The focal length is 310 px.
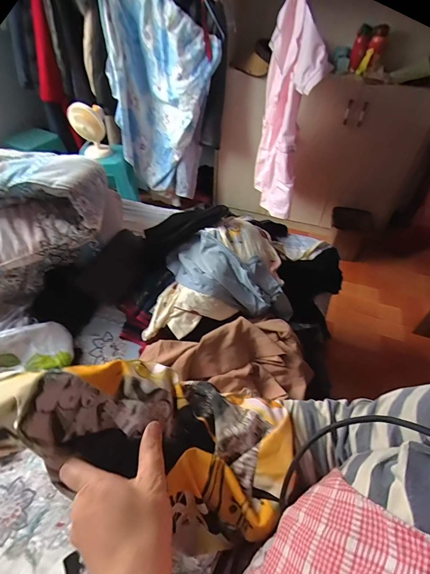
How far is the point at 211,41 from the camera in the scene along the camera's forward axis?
4.974ft

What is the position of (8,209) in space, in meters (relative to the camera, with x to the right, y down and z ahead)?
(-0.559, -0.209, 0.828)

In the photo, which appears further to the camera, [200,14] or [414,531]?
[200,14]

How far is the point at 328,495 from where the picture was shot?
238 mm

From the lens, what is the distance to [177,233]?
992 mm

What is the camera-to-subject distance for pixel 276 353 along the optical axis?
75.8 centimetres

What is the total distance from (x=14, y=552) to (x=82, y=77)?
6.756ft

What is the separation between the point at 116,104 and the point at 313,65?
113.9cm

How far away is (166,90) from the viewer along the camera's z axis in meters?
1.674

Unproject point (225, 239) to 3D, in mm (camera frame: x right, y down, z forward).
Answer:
(29, -135, 887)

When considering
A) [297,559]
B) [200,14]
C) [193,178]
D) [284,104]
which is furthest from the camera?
[193,178]

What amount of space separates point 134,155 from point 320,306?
1526 mm

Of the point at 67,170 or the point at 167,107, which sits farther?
the point at 167,107

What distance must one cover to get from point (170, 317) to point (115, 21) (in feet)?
5.327

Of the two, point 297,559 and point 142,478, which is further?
point 142,478

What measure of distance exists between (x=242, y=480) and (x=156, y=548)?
114 millimetres

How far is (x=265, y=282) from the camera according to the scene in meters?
0.853

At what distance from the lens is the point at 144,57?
166.0 cm

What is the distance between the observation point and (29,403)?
28.9 centimetres

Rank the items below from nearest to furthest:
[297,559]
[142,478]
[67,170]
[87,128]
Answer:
[297,559] < [142,478] < [67,170] < [87,128]

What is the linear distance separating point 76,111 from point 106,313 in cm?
130.6

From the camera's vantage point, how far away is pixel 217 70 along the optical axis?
1.594 meters

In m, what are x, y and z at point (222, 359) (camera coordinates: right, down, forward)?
(0.019, 0.172, 0.737)
